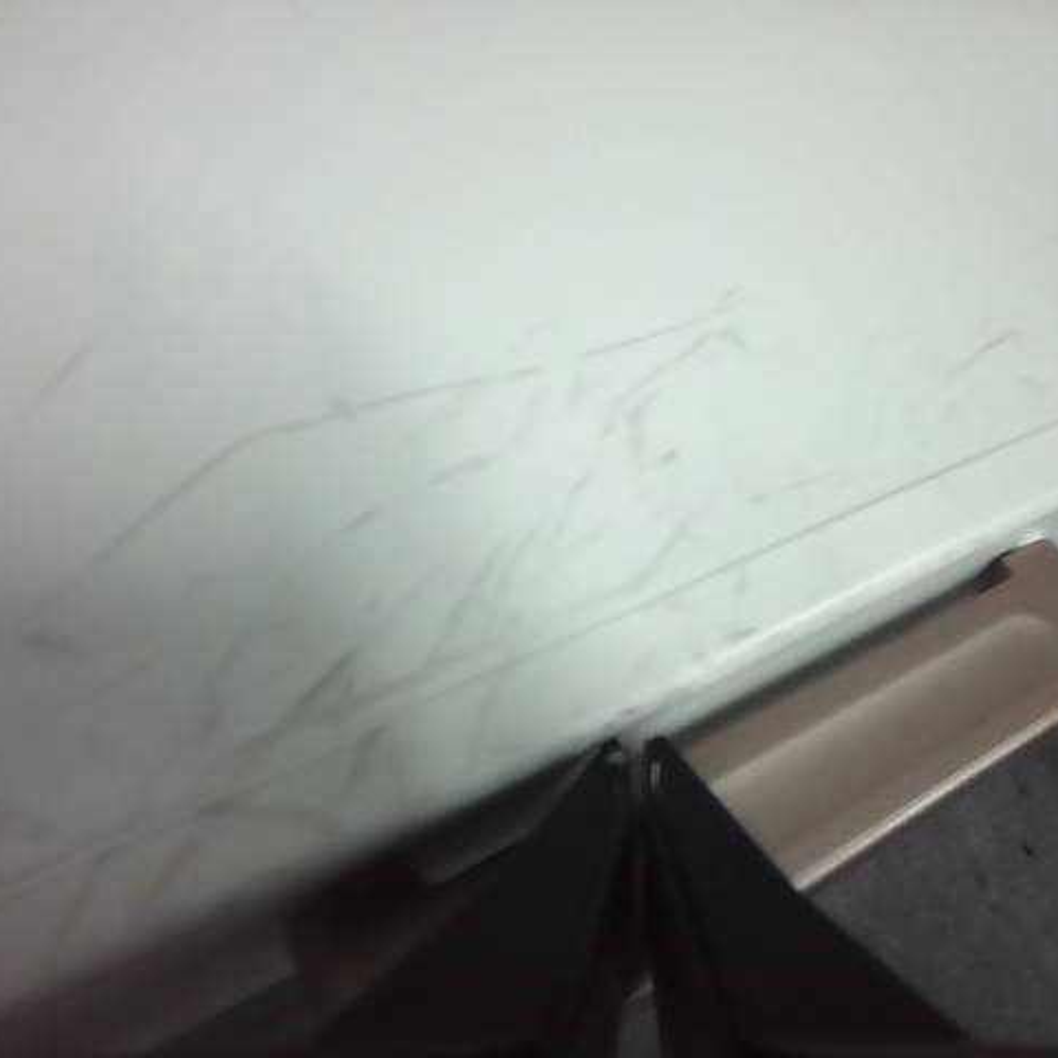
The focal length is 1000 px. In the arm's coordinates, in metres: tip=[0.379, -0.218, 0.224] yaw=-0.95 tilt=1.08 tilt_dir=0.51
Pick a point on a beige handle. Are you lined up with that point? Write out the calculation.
Beige handle: pixel (825, 765)
Where the gripper would land if lowered straight down: (637, 732)
Offset right in the image ~ 0.027 m
Offset up in the image ~ 0.000 m
Image right, in the arm's axes = (cos(yaw), sin(yaw)) = (cos(-0.95), sin(-0.95)) = (0.582, -0.813)
Image up, in the arm's axes = (-sin(yaw), cos(yaw)) = (0.813, 0.582)
Move = offset right * image right + offset up * image up = 0.027 * (0.582, -0.813) + 0.000 * (0.813, 0.582) = (0.016, -0.022) m
New position = tip + move = (0.379, -0.218) + (0.016, -0.022) = (0.395, -0.240) m
Length of the move = sqrt(0.016**2 + (-0.022)**2) = 0.027 m
Lined up (within 0.02 m)? 0.027 >= 0.02, so no
